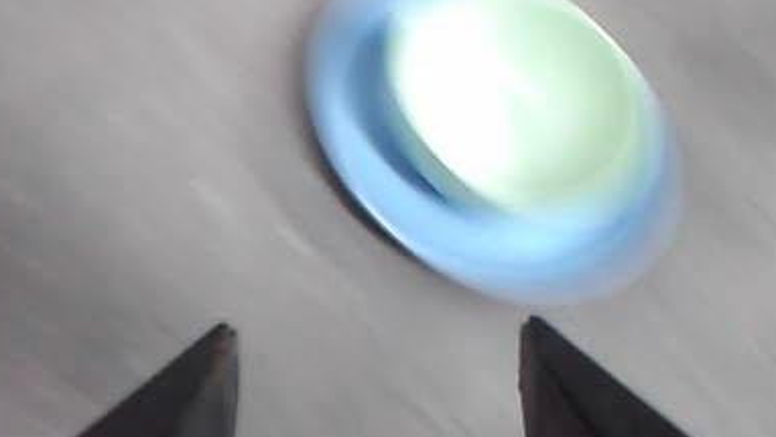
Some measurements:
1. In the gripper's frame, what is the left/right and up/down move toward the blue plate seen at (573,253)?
9.9 centimetres right; 16.0 centimetres down
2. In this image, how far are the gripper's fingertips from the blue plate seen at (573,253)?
37.5 centimetres
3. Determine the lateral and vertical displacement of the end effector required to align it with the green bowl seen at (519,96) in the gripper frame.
7.6 centimetres right; 9.6 centimetres down
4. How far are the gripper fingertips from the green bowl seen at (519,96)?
41.1 centimetres
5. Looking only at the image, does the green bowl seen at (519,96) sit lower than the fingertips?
no
